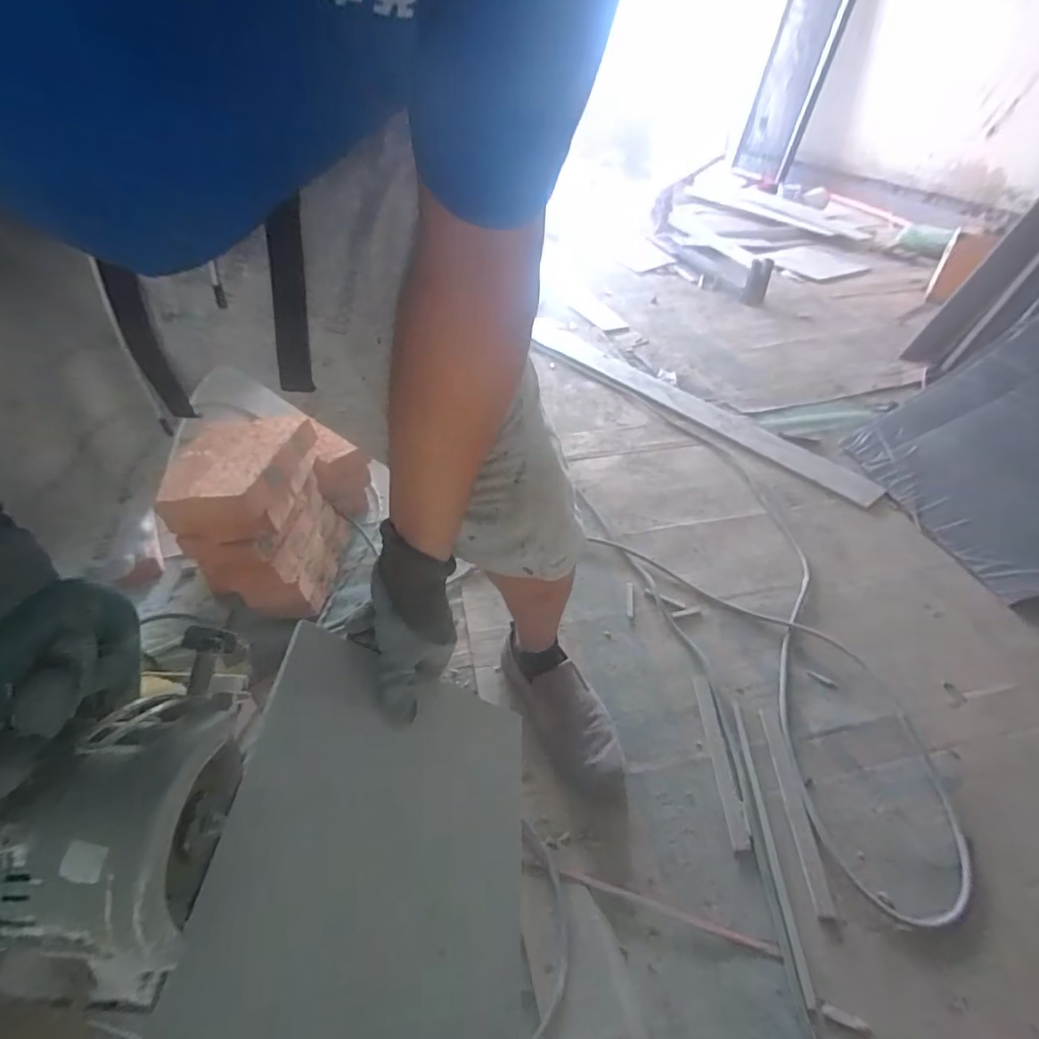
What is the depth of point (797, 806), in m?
0.705
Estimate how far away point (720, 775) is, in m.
0.758
